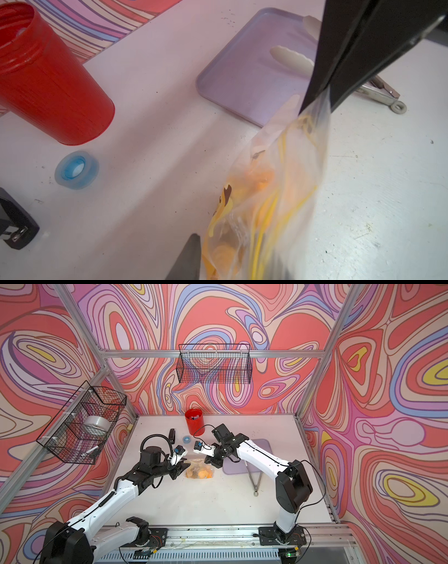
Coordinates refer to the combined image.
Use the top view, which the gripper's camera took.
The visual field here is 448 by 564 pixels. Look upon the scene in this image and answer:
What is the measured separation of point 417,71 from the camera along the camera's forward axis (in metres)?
0.353

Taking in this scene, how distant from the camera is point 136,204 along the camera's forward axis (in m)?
0.258

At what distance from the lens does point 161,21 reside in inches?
18.84

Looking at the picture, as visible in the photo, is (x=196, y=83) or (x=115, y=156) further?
(x=196, y=83)

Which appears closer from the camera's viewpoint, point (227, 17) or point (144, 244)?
point (144, 244)

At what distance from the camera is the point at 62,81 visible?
24.2 cm

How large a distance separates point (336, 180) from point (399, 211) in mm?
81

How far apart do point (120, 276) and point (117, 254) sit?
2.3 cm

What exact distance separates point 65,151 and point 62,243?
136mm

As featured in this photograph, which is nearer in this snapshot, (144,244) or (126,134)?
(144,244)

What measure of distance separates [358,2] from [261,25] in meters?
0.423

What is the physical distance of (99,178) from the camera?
0.280m

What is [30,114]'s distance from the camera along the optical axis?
0.802 ft

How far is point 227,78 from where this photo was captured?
36.7cm

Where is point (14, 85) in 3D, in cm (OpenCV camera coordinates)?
(-23.5, -5.7, 21.0)

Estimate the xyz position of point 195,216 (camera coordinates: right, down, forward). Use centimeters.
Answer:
(-3.8, 9.5, 24.6)

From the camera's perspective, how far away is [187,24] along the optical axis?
46.8 cm
